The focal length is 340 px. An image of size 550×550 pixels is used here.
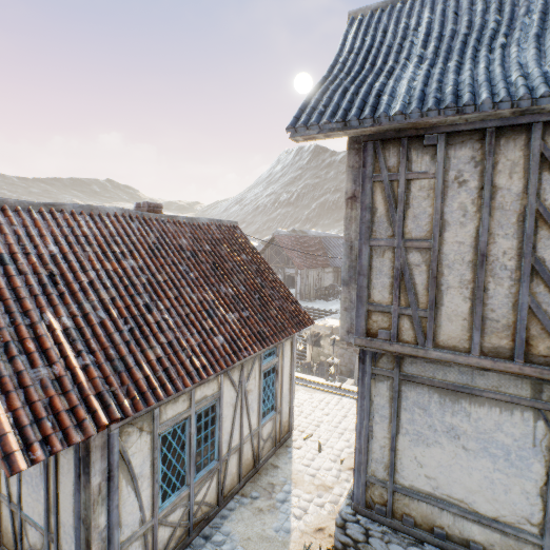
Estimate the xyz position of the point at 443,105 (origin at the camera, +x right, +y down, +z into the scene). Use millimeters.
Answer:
(1914, -1924, 3691)

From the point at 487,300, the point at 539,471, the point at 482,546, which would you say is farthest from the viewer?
the point at 482,546

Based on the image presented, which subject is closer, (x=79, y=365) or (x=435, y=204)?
(x=435, y=204)

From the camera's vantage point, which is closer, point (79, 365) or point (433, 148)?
point (433, 148)

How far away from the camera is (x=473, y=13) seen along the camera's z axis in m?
4.91

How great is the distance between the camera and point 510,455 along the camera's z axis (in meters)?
4.54

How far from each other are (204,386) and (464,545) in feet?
15.2

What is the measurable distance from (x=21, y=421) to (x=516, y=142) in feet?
21.3

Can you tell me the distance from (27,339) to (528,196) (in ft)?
21.1

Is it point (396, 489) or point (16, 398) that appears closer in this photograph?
point (16, 398)

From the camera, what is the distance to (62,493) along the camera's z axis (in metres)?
5.00

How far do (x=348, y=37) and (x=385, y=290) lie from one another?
4837 millimetres

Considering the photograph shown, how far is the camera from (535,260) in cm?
371

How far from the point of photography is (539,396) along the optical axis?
431cm

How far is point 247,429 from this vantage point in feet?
25.3

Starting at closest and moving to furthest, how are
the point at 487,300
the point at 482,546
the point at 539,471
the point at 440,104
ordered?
the point at 440,104 < the point at 487,300 < the point at 539,471 < the point at 482,546

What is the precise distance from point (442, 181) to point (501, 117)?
2.91 ft

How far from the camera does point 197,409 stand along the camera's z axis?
6.17 metres

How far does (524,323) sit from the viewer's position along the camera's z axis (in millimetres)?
3817

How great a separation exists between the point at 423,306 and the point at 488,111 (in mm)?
2386

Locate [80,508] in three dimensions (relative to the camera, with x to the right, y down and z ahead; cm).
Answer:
(-259, 311, 474)

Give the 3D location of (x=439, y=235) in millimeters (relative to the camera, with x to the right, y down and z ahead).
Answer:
(2112, -510, 4214)

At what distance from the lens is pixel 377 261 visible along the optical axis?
4642 mm
